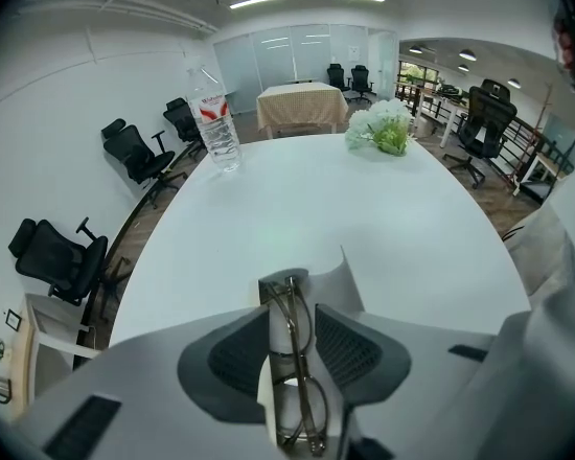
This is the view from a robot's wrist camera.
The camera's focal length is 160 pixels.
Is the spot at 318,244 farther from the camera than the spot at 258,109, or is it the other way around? The spot at 258,109 is the more distant one.
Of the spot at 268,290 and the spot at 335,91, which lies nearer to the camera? The spot at 268,290, I think.
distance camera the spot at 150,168 Estimated at 155.9 cm.
